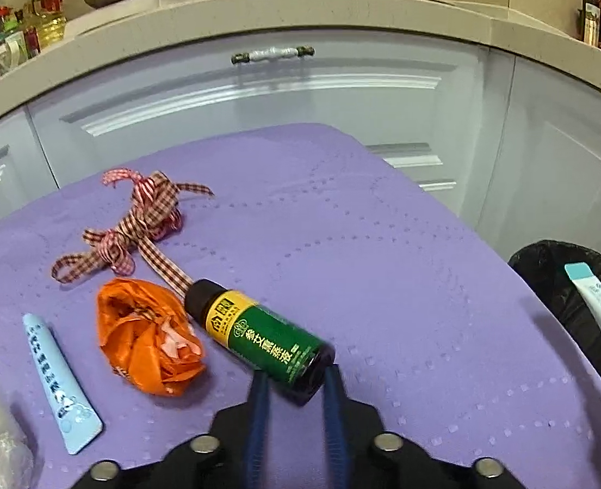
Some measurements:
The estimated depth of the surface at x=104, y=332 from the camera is 117 millimeters.
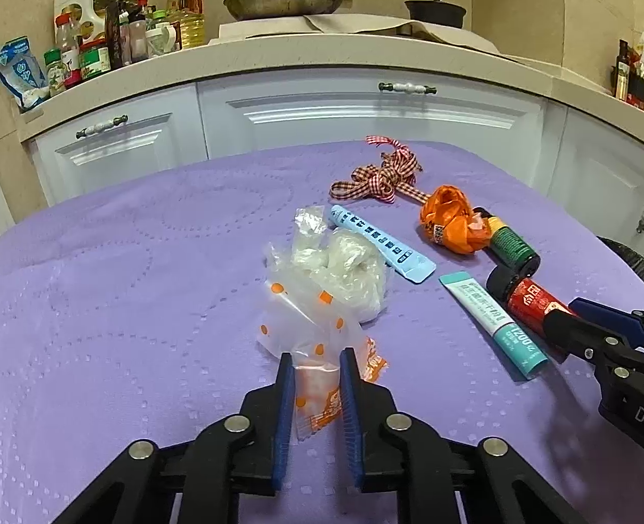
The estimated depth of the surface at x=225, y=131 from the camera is 548 millimeters.
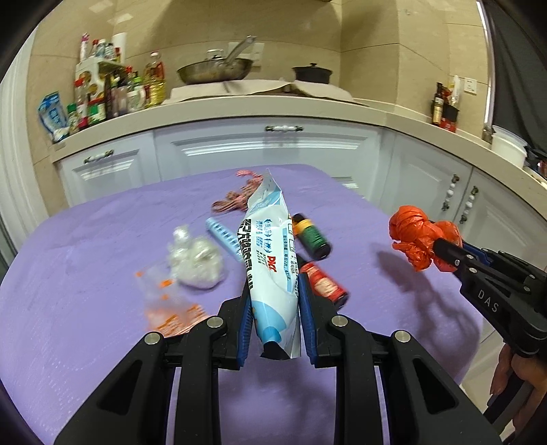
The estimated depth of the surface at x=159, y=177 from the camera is 570 millimeters.
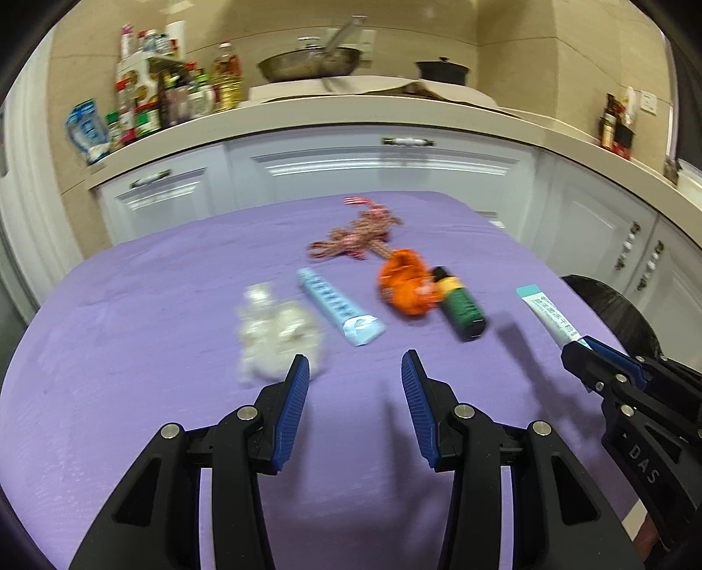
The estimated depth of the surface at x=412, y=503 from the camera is 106 millimeters.
